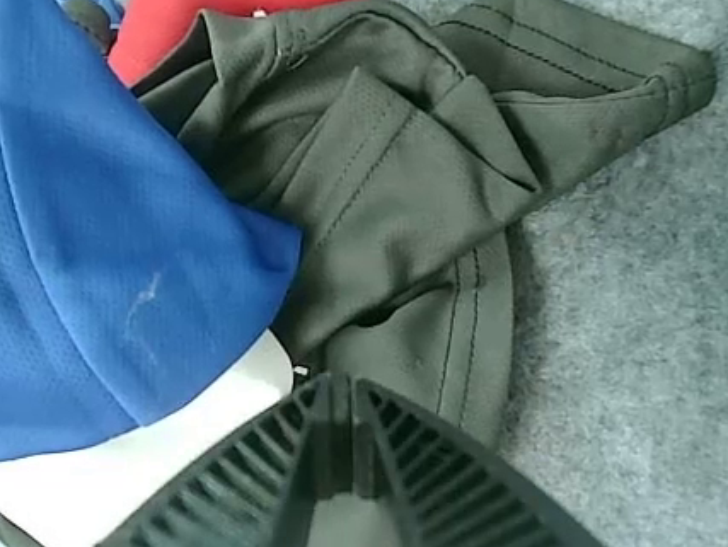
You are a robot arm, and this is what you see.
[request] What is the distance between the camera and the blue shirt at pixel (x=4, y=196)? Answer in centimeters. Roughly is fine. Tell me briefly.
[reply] The z-distance from the camera to the blue shirt at pixel (x=4, y=196) is 17 centimeters.
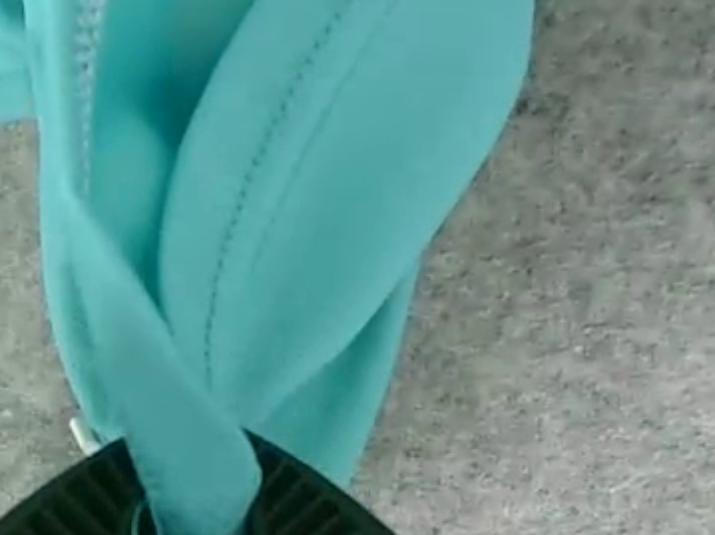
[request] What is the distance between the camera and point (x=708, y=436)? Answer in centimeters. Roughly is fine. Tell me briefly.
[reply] The z-distance from the camera to point (x=708, y=436) is 22 centimeters.
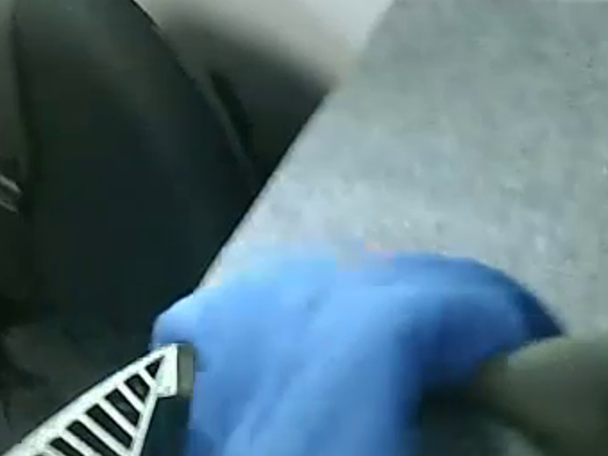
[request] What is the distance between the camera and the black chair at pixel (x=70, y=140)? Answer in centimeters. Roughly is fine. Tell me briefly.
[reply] The z-distance from the camera to the black chair at pixel (x=70, y=140) is 67 centimeters.
